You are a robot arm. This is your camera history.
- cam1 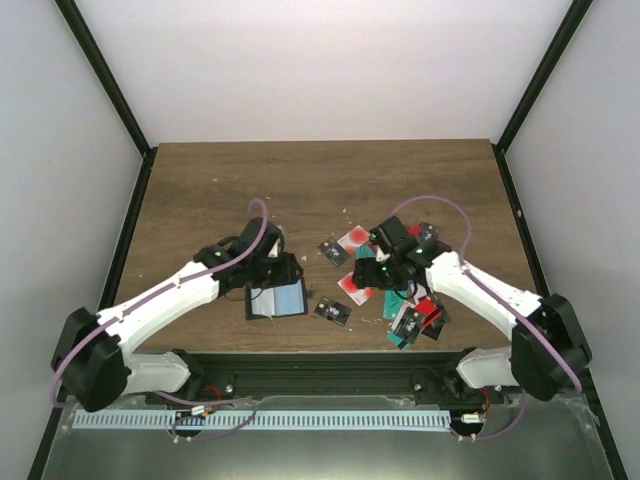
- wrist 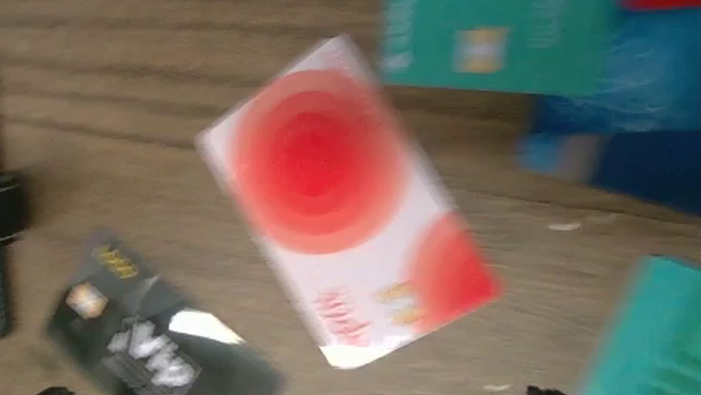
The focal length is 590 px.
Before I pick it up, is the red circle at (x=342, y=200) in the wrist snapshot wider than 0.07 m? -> nope
